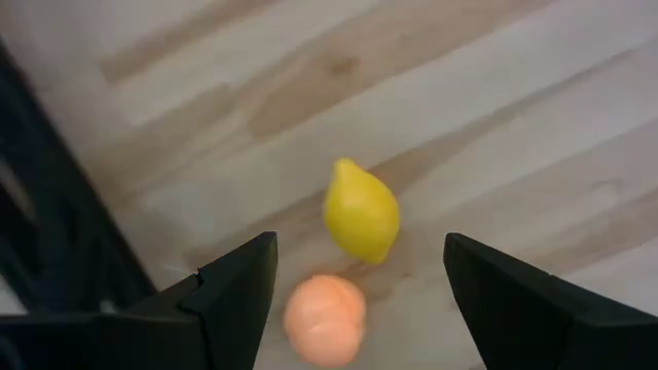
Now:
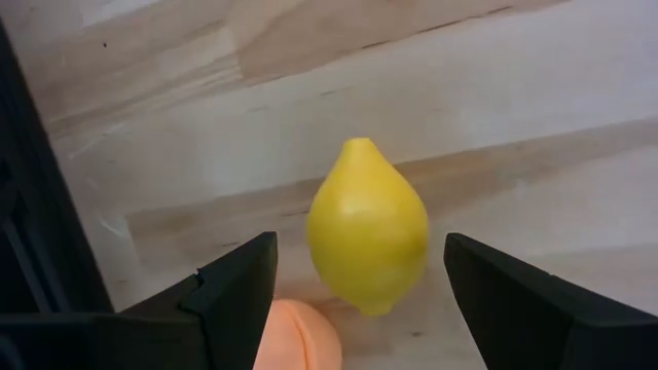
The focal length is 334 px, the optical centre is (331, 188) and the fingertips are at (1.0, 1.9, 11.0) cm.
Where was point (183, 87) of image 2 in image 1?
[211, 155]
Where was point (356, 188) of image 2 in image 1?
[348, 190]
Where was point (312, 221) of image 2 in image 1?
[327, 218]
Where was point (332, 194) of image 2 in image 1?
[338, 195]
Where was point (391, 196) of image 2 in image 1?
[370, 191]
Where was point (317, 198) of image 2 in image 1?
[328, 201]
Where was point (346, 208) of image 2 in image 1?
[346, 204]
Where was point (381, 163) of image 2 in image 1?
[360, 170]
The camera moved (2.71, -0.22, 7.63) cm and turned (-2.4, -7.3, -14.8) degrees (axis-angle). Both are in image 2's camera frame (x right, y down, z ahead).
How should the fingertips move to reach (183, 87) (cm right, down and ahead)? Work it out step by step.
Same point in image 1: (211, 155)
Lens distortion: small
Corrected for the turn = (211, 155) rotated by (2.4, 7.3, 14.8) degrees = (270, 119)
Shift in x = 270 - 183 = 87 px
Pixels from centre = 270 - 331 = -61 px
Depth = (focal length * move right - pixels from centre * move ahead) / shift = (334 * 2.71 - (-61) * 7.63) / 87 = (905.14 - (-465.43)) / 87 = 1370.57 / 87 = 15.8 cm
Right of the camera = (x - centre x) * depth / focal length = (183 - 331) * 15.8 / 334 = -7.0 cm
Down from the camera = (y - centre y) * depth / focal length = (87 - 188) * 15.8 / 334 = -4.8 cm
From the fingertips = (right, down, depth) - fingertips = (-7.0, -4.8, 15.8) - (1.0, 1.9, 11.0) = (-8.0, -6.7, 4.8) cm
Would the fingertips close on that exact spot? no
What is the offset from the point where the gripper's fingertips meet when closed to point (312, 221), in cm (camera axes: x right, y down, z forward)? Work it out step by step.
Same point in image 1: (327, 218)
Lens distortion: small
Corrected for the turn = (327, 218) rotated by (2.4, 7.3, 14.8) degrees = (363, 208)
Shift in x = 363 - 312 = 51 px
Pixels from centre = 363 - 331 = 32 px
Depth = (focal length * move right - pixels from centre * move ahead) / shift = (334 * 2.71 - 32 * 7.63) / 51 = (905.14 - 244.16) / 51 = 660.98 / 51 = 13.0 cm
Right of the camera = (x - centre x) * depth / focal length = (312 - 331) * 13.0 / 334 = -0.7 cm
Down from the camera = (y - centre y) * depth / focal length = (221 - 188) * 13.0 / 334 = 1.3 cm
From the fingertips = (right, down, depth) - fingertips = (-0.7, 1.3, 13.0) - (1.0, 1.9, 11.0) = (-1.7, -0.6, 2.0) cm
Would the fingertips close on that exact spot? no
